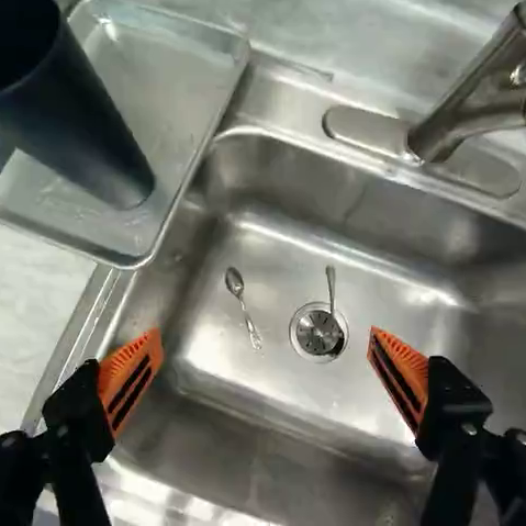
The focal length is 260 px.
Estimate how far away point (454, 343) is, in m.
0.48
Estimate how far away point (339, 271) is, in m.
0.52
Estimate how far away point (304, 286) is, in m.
0.51
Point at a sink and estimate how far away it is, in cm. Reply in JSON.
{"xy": [358, 182], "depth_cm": 35.9}
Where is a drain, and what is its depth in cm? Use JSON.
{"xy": [314, 333], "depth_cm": 50.1}
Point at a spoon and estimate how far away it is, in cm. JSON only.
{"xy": [234, 282], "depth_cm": 50.1}
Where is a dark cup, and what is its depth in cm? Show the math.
Location: (81, 132)
Edges: (18, 147), (82, 49)
Apparent span = √((82 - 18)² + (147 - 49)²) = 117 px
True span ≈ 8.0 cm
Depth = focal length × true span / apparent span = 260 × 8.0 / 117 = 17.8 cm
